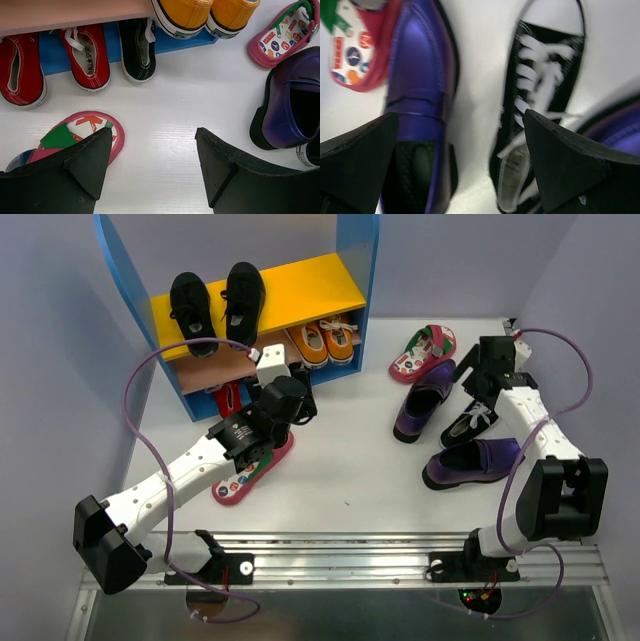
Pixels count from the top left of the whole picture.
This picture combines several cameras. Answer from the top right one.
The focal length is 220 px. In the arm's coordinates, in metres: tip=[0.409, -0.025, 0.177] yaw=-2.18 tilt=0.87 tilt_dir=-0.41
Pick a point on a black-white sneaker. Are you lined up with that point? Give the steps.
Black-white sneaker: pixel (544, 87)
Spot straight below the gripper: (491, 99)
Error right in the image ≈ 0.062 m
Error up in the image ≈ 0.018 m
Image right, in the arm's axes = (cos(yaw), sin(yaw)) = (cos(-2.18), sin(-2.18)) = (-0.572, -0.820)
Image up, in the arm's axes = (-sin(yaw), cos(yaw)) = (0.820, -0.572)
Move = error right * image right + error up * image up = 0.062 * (-0.572, -0.820) + 0.018 * (0.820, -0.572) = (-0.021, -0.061) m
Target = tip + move = (0.409, -0.025) + (-0.021, -0.061) = (0.388, -0.086) m
Length of the move = sqrt((-0.021)^2 + (-0.061)^2) = 0.065 m
Lined up (within 0.02 m)? 0.065 >= 0.02, so no
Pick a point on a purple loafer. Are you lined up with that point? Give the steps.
Purple loafer: pixel (419, 80)
Spot straight below the gripper: (491, 99)
Error right in the image ≈ -0.068 m
Error up in the image ≈ 0.026 m
Image right, in the arm's axes = (cos(yaw), sin(yaw)) = (cos(-2.18), sin(-2.18)) = (-0.572, -0.820)
Image up, in the arm's axes = (-sin(yaw), cos(yaw)) = (0.820, -0.572)
Move = error right * image right + error up * image up = -0.068 * (-0.572, -0.820) + 0.026 * (0.820, -0.572) = (0.060, 0.041) m
Target = tip + move = (0.409, -0.025) + (0.060, 0.041) = (0.469, 0.016) m
Length of the move = sqrt(0.060^2 + 0.041^2) = 0.073 m
Lined up (within 0.02 m)? 0.073 >= 0.02, so no
